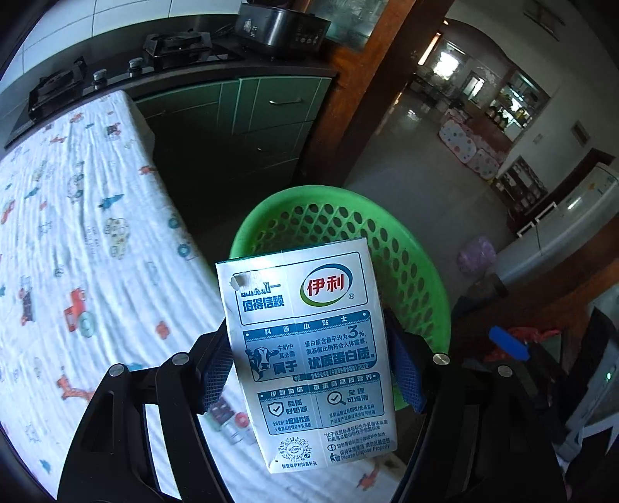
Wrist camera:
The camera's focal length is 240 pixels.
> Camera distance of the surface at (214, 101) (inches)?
21.2 inches
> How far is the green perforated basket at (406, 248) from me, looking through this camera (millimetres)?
330 millimetres
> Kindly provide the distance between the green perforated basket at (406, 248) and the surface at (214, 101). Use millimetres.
621 millimetres
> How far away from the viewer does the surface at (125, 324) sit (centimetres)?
13.7 centimetres
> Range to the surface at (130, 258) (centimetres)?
16.4 centimetres
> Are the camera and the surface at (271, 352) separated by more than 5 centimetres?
Yes
